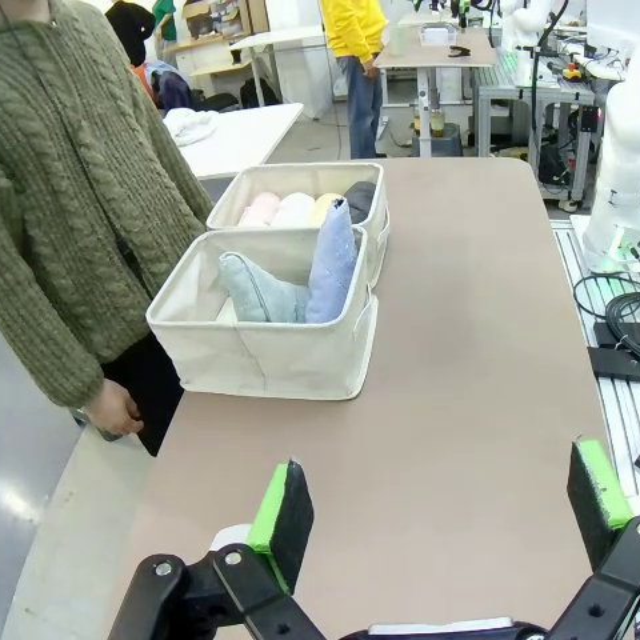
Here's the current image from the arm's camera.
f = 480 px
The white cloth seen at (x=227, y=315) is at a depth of 78.4cm.
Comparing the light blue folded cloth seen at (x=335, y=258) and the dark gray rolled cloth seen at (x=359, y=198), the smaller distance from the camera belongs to the light blue folded cloth.
